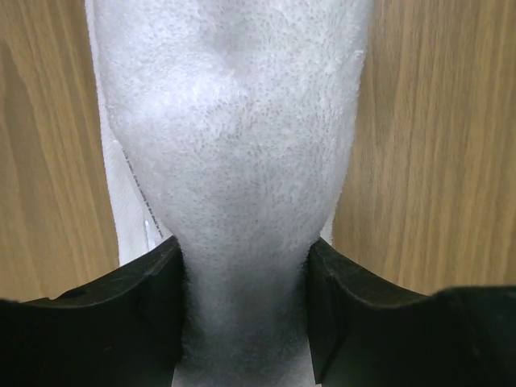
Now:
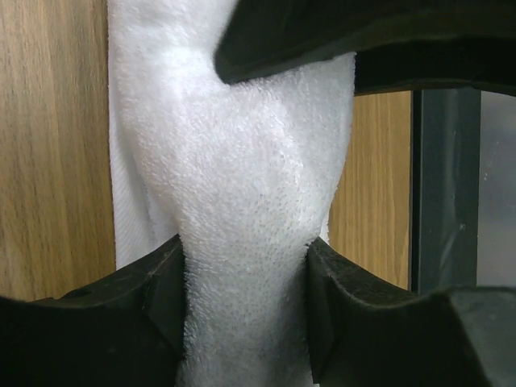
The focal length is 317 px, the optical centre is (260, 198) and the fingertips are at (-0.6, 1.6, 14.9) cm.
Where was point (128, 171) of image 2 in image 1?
[123, 163]
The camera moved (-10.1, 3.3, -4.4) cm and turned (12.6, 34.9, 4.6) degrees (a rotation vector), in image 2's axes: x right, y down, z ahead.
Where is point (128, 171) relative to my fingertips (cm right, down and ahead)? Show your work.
Same point in image 1: (123, 163)
Lens distortion: small
Without the rotation = (123, 163) rotated by (-12.6, -34.9, -4.6) degrees = (-257, 268)
Parallax in x = -257 - 128 = -385 px
Pixels from centre = -257 - 260 = -517 px
Depth = (focal length * move right - pixels from centre * move ahead) / parallax = (317 * (-10.1) - (-517) * (-4.4)) / (-385) = (-3201.7 - 2274.8) / (-385) = -5476.5 / (-385) = 14.2 cm
Right of the camera = (x - centre x) * depth / focal length = (128 - 260) * 14.2 / 317 = -5.9 cm
Down from the camera = (y - centre y) * depth / focal length = (171 - 198) * 14.2 / 317 = -1.2 cm
From the fingertips = (right, down, depth) - fingertips = (-5.9, -1.2, 14.2) - (-0.6, 1.6, 14.9) = (-5.3, -2.8, -0.7) cm
Between the fingers? no
